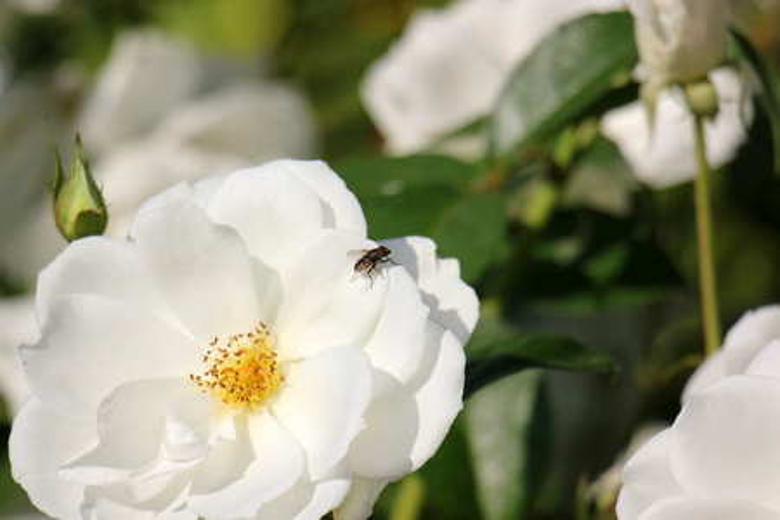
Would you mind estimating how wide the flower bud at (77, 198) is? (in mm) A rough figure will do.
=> 8mm
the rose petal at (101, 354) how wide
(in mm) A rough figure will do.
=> 29mm
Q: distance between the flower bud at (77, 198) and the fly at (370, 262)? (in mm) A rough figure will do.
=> 56mm
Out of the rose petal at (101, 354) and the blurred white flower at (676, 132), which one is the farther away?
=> the blurred white flower
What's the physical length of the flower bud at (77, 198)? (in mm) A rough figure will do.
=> 18mm
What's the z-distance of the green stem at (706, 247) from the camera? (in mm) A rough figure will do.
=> 380mm
